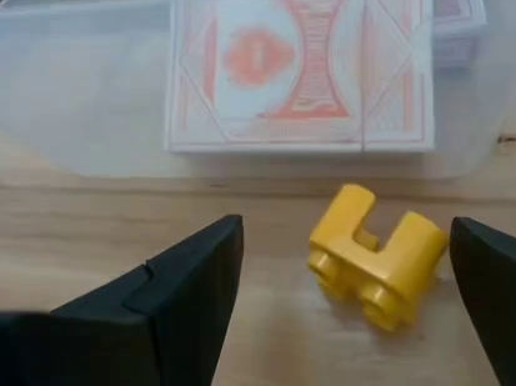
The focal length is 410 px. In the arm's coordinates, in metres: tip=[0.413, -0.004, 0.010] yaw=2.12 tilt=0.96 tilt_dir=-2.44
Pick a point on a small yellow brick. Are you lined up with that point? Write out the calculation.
Small yellow brick: at (375, 254)
Spot straight below the gripper: (349, 231)
Error right in the image ~ 0.006 m
Error up in the image ~ -0.009 m
Image right, in the arm's axes = (cos(yaw), sin(yaw)) = (cos(2.12), sin(2.12)) = (-0.522, 0.853)
Image up, in the arm's axes = (-sin(yaw), cos(yaw)) = (-0.853, -0.522)
Move = error right * image right + error up * image up = 0.006 * (-0.522, 0.853) + (-0.009) * (-0.853, -0.522) = (0.005, 0.010) m
Target = tip + move = (0.413, -0.004) + (0.005, 0.010) = (0.418, 0.006) m
Distance to move = sqrt(0.005**2 + 0.010**2) = 0.011 m
Lined up (within 0.02 m)? 0.011 < 0.02, so yes
